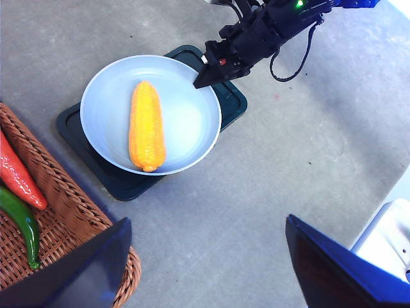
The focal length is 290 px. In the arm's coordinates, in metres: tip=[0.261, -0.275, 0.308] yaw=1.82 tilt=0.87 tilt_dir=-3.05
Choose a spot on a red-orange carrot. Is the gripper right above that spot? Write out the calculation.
Red-orange carrot: pixel (20, 172)
Where the gripper would land: (170, 283)
Gap right in the image: about -0.185 m
Gap up in the image: about 0.113 m
Image right, in the arm's axes = (cos(yaw), sin(yaw)) = (cos(1.82), sin(1.82)) = (-0.247, 0.969)
Image up, in the arm's axes = (-sin(yaw), cos(yaw)) = (-0.969, -0.247)
Move = gap right * image right + gap up * image up = -0.185 * (-0.247, 0.969) + 0.113 * (-0.969, -0.247) = (-0.064, -0.207) m
Target = tip + move = (0.261, -0.275) + (-0.064, -0.207) = (0.197, -0.482) m
Length of the move = sqrt((-0.064)^2 + (-0.207)^2) = 0.217 m
Lined up (within 0.02 m)? 0.217 >= 0.02, so no
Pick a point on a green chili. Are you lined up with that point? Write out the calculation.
Green chili: pixel (22, 224)
Where the gripper would land: (170, 283)
Gap right in the image: about -0.172 m
Gap up in the image: about 0.057 m
Image right, in the arm's axes = (cos(yaw), sin(yaw)) = (cos(1.82), sin(1.82)) = (-0.247, 0.969)
Image up, in the arm's axes = (-sin(yaw), cos(yaw)) = (-0.969, -0.247)
Move = gap right * image right + gap up * image up = -0.172 * (-0.247, 0.969) + 0.057 * (-0.969, -0.247) = (-0.013, -0.181) m
Target = tip + move = (0.261, -0.275) + (-0.013, -0.181) = (0.248, -0.456) m
Length of the move = sqrt((-0.013)^2 + (-0.181)^2) = 0.181 m
Lined up (within 0.02 m)? 0.181 >= 0.02, so no
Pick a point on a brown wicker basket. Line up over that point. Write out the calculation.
Brown wicker basket: pixel (70, 205)
Where the gripper would land: (170, 283)
Gap right in the image: about -0.120 m
Gap up in the image: about 0.076 m
Image right, in the arm's axes = (cos(yaw), sin(yaw)) = (cos(1.82), sin(1.82)) = (-0.247, 0.969)
Image up, in the arm's axes = (-sin(yaw), cos(yaw)) = (-0.969, -0.247)
Move = gap right * image right + gap up * image up = -0.120 * (-0.247, 0.969) + 0.076 * (-0.969, -0.247) = (-0.044, -0.135) m
Target = tip + move = (0.261, -0.275) + (-0.044, -0.135) = (0.217, -0.410) m
Length of the move = sqrt((-0.044)^2 + (-0.135)^2) = 0.142 m
Lined up before moving (within 0.02 m)? 0.142 >= 0.02, so no
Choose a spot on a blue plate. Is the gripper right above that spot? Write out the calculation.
Blue plate: pixel (108, 95)
Where the gripper would land: (170, 283)
Gap right in the image: about -0.110 m
Gap up in the image: about 0.257 m
Image right, in the arm's axes = (cos(yaw), sin(yaw)) = (cos(1.82), sin(1.82)) = (-0.247, 0.969)
Image up, in the arm's axes = (-sin(yaw), cos(yaw)) = (-0.969, -0.247)
Move = gap right * image right + gap up * image up = -0.110 * (-0.247, 0.969) + 0.257 * (-0.969, -0.247) = (-0.222, -0.170) m
Target = tip + move = (0.261, -0.275) + (-0.222, -0.170) = (0.039, -0.445) m
Length of the move = sqrt((-0.222)^2 + (-0.170)^2) = 0.280 m
Lined up (within 0.02 m)? 0.280 >= 0.02, so no
